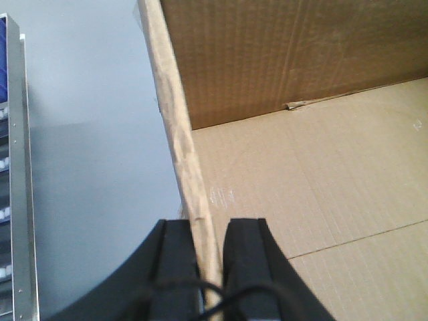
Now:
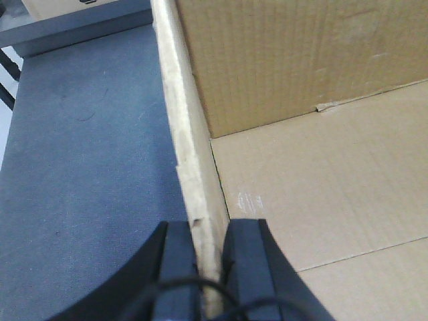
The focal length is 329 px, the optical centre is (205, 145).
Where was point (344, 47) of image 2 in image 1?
[318, 51]
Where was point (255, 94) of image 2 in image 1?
[229, 92]
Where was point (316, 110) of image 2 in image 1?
[287, 108]
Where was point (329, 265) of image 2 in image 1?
[295, 259]
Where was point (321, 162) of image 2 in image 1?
[289, 160]
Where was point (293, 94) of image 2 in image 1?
[266, 93]
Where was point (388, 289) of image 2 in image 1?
[347, 282]
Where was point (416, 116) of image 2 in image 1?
[377, 118]
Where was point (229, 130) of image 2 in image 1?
[202, 125]
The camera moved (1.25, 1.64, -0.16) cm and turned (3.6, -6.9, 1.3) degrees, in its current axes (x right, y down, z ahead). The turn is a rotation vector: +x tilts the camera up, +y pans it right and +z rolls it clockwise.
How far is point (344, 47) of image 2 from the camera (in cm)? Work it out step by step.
Same point in image 1: (318, 51)
Lens distortion: small
With the camera's turn undone = (318, 51) rotated by (-3.6, 6.9, -1.3) degrees = (360, 66)
Shift in y = 66 − 47 = 19 px
Pixels from centre = 66 − 145 = -79 px
Depth = (focal length × move down − pixels from centre × move ahead) ÷ shift = (329 × 1.64 − (-79) × (-0.16)) ÷ 19 = (539.56 − 12.64) ÷ 19 = 526.92 ÷ 19 = 27.7 cm
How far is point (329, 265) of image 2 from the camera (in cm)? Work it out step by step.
Same point in image 1: (295, 259)
Lens distortion: small
With the camera's turn undone = (295, 259) rotated by (-3.6, 6.9, -1.3) degrees = (345, 286)
Shift in y = 286 − 265 = 21 px
Pixels from centre = 286 − 145 = 141 px
Depth = (focal length × move down − pixels from centre × move ahead) ÷ shift = (329 × 1.64 − 141 × (-0.16)) ÷ 21 = (539.56 − (-22.56)) ÷ 21 = 562.12 ÷ 21 = 26.8 cm
